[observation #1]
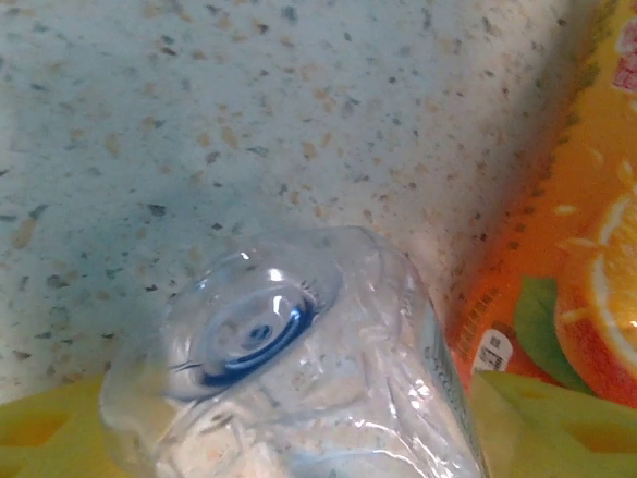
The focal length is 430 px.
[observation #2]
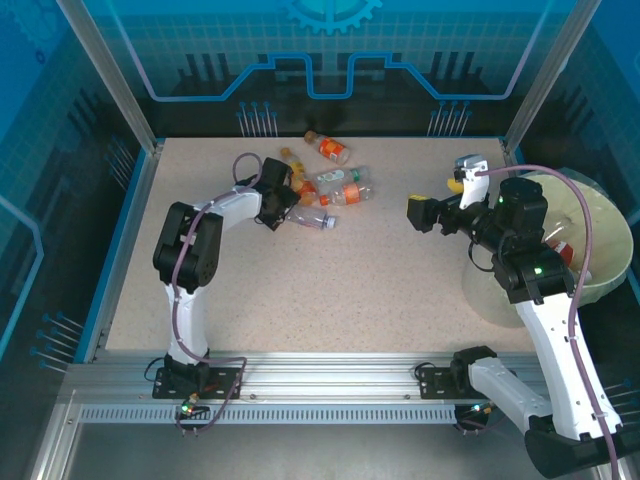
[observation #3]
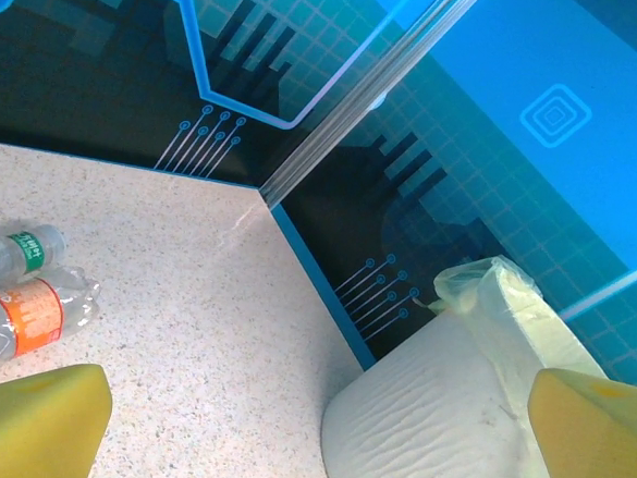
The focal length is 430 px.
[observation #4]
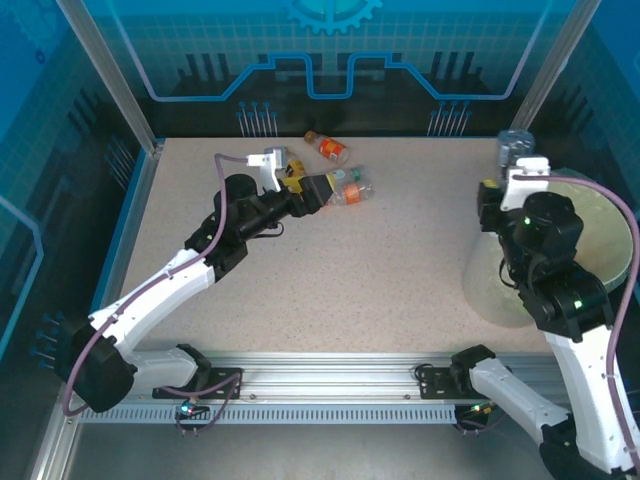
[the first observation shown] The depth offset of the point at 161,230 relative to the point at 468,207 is -0.037 m.
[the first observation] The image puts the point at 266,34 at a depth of 0.088 m.
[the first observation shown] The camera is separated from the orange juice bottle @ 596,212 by 0.095 m.
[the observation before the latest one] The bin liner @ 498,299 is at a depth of 0.435 m.
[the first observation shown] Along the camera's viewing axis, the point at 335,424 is 0.063 m out.
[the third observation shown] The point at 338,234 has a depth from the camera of 0.841 m.
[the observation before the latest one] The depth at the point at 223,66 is 0.600 m.
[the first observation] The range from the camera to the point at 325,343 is 0.064 m.
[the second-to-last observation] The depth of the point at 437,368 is 0.461 m.
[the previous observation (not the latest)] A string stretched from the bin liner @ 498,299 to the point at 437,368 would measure 0.099 m.
